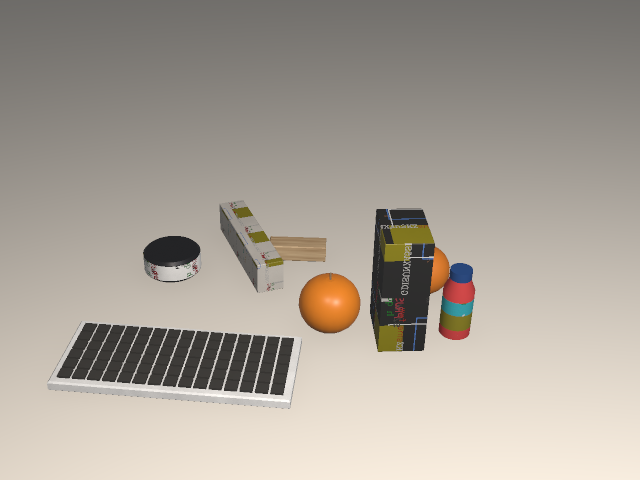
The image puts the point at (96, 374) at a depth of 1.07 m.
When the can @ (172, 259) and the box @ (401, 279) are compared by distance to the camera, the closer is the box.
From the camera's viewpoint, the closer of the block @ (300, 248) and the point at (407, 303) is the point at (407, 303).
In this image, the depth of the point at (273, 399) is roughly 1.05 m.
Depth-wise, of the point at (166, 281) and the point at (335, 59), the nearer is the point at (166, 281).
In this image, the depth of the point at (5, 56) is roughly 2.12 m.
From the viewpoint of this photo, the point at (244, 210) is 1.38 m away.
